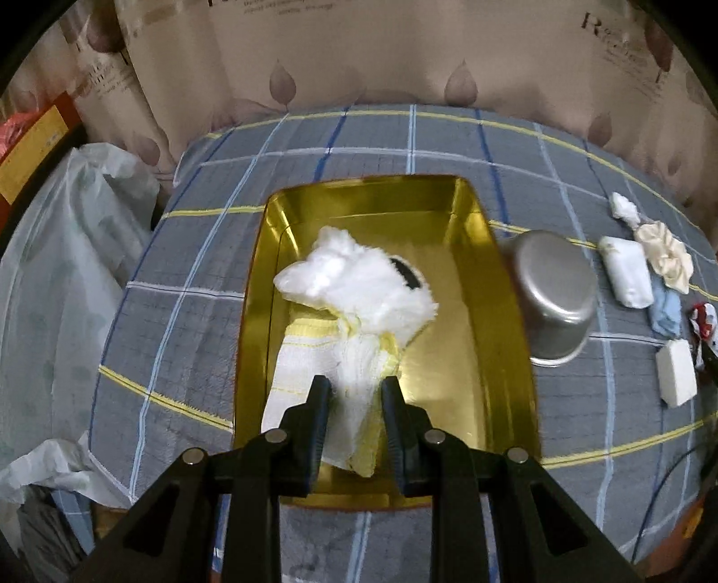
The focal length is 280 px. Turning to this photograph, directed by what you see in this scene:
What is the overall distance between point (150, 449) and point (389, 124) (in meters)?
0.48

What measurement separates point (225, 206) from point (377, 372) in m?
0.28

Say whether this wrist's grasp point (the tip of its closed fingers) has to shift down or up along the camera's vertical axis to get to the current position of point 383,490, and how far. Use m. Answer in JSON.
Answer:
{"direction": "down", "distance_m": 0.088}

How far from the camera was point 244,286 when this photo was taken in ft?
0.78

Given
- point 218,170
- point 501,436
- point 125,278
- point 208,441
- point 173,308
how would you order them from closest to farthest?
point 501,436 → point 208,441 → point 173,308 → point 218,170 → point 125,278

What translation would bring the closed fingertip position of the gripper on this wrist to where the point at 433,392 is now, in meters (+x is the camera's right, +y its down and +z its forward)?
(0.056, 0.024, 0.053)

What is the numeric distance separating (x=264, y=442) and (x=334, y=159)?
321 mm

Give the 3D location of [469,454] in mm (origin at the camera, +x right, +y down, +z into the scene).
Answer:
(33, 42, 67)

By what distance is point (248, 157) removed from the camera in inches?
13.15

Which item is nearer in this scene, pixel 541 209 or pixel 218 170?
pixel 541 209

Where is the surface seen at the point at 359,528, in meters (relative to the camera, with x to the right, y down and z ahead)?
(0.004, 0.150, 0.143)

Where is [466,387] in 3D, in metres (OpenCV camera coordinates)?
(0.081, 0.057, 0.181)

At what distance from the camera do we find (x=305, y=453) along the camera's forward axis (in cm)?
7.4

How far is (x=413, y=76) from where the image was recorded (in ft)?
0.99

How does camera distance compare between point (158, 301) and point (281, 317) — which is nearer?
point (281, 317)

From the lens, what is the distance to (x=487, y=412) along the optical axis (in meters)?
0.17

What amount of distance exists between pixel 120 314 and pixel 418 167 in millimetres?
394

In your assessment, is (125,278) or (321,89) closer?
(321,89)

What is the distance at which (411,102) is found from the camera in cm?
34.5

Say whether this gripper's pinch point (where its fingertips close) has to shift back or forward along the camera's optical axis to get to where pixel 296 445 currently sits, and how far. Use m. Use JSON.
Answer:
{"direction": "back", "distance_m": 0.053}

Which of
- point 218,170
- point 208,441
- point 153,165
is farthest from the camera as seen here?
point 153,165

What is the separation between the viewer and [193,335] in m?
0.22

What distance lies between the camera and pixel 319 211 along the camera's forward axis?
244 millimetres

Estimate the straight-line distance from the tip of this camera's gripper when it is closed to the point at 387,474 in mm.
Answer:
85

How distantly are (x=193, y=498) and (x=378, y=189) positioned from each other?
24.0 cm

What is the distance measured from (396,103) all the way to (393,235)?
0.29m

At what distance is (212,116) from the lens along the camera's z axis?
14.82 inches
